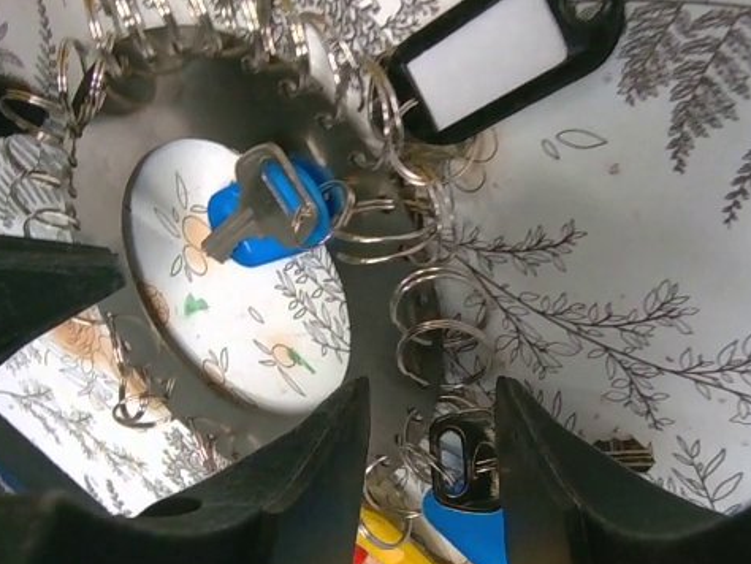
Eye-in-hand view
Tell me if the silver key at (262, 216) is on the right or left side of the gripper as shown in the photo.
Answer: Left
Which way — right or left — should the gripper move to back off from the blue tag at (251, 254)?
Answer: Right
